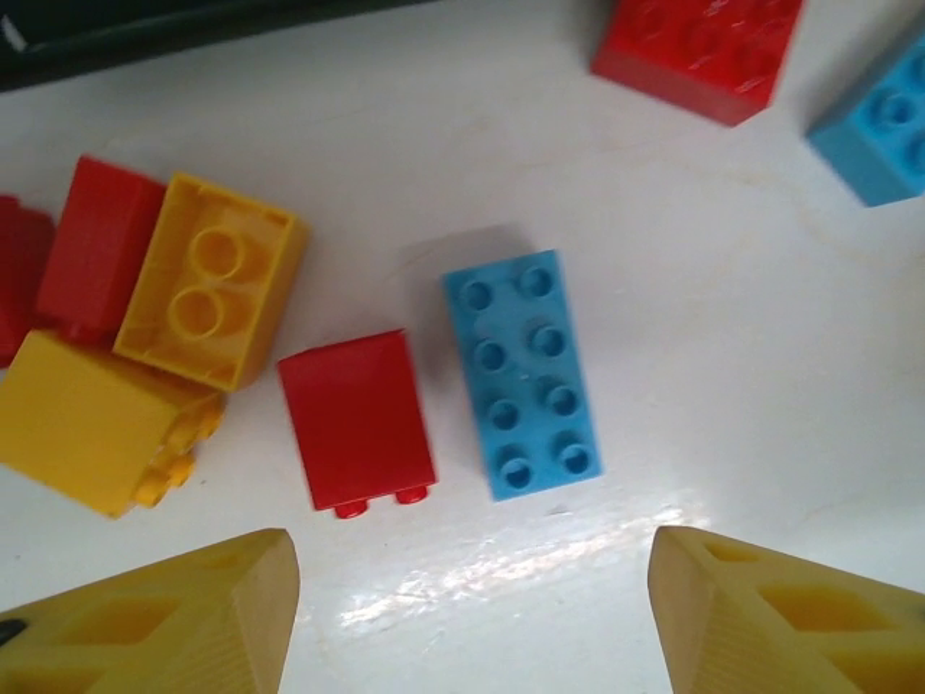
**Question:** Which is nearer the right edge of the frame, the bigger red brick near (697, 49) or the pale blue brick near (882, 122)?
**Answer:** The pale blue brick.

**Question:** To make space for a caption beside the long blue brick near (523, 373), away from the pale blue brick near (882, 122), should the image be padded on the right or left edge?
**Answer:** Left.

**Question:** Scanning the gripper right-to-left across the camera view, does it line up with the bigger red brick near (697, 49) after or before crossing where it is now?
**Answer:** Before.

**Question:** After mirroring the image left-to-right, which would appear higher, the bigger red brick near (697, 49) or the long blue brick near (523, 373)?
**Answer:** The bigger red brick.

